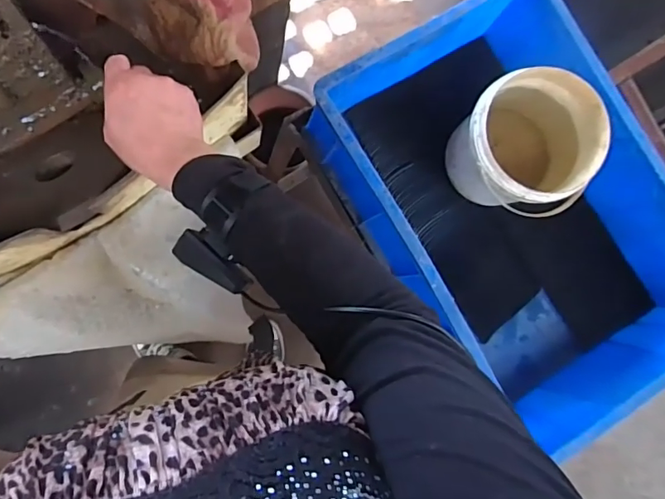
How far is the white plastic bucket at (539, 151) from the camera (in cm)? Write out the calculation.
Edges: (447, 141), (610, 141)
Actual span ≈ 21.6 cm
Apparent span = 610 − 447 = 163 px
Focal length ≈ 490 px
Depth = focal length × actual span ÷ apparent span = 490 × 21.6 ÷ 163 = 64.9 cm
